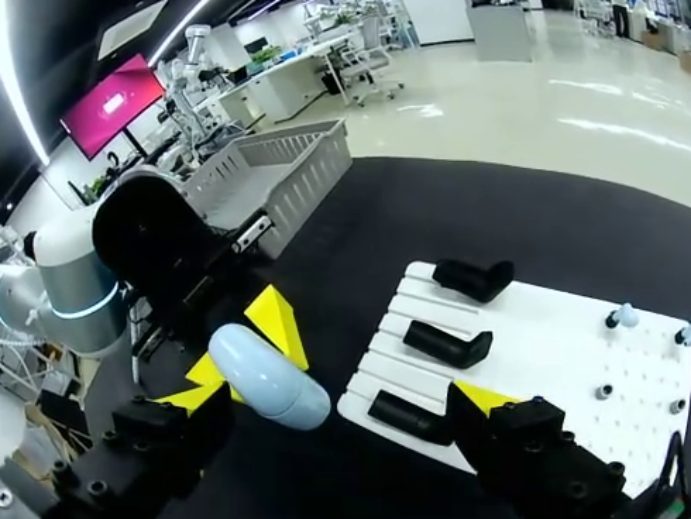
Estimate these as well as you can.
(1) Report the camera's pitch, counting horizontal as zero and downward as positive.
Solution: 44 deg
